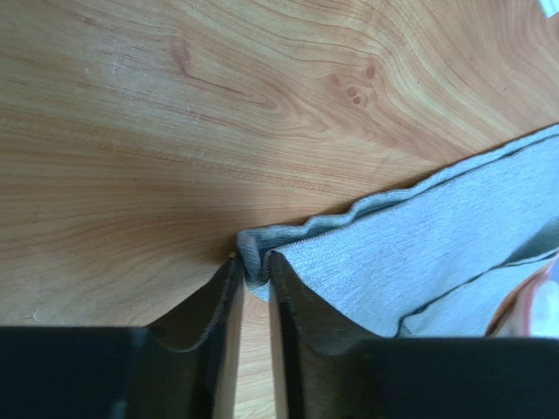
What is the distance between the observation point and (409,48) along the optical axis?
0.154 m

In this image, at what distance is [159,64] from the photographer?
96mm

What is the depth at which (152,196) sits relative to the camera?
0.114 metres

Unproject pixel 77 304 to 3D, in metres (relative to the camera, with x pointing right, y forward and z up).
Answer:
(-0.064, 0.115, -0.030)

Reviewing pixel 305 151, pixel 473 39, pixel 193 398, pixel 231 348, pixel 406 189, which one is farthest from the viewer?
pixel 406 189

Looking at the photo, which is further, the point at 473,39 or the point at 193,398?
the point at 473,39

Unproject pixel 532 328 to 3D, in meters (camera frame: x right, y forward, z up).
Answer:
(0.359, 0.554, -0.170)

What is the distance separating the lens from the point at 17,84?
79 mm

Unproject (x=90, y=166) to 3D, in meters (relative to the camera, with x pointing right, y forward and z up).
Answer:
(-0.050, 0.097, 0.011)

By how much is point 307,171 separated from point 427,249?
135mm

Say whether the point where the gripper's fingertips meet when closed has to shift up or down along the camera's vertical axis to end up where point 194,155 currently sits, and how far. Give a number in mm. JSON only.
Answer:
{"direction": "up", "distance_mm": 37}

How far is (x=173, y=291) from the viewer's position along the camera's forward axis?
139 millimetres

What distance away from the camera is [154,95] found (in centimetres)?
9.9

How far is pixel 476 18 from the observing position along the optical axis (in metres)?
0.172

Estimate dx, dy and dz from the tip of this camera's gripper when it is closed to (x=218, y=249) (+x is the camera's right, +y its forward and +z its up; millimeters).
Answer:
(-14, -6, 5)

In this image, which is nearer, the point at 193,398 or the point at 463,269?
the point at 193,398

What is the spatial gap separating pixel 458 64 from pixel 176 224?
0.150 m

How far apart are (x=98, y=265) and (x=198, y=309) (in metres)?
0.046

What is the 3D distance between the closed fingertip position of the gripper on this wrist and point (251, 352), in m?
0.071

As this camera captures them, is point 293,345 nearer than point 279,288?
Yes

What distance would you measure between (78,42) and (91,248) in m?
0.057

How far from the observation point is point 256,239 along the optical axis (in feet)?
0.489

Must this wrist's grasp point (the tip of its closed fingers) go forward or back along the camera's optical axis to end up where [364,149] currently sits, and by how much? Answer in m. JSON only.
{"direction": "forward", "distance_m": 0.020}

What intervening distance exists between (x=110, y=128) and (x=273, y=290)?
0.062 meters

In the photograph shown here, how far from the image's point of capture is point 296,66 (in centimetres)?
12.4

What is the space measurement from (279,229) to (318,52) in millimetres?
68

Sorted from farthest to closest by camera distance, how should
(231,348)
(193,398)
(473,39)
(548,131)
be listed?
1. (548,131)
2. (473,39)
3. (231,348)
4. (193,398)
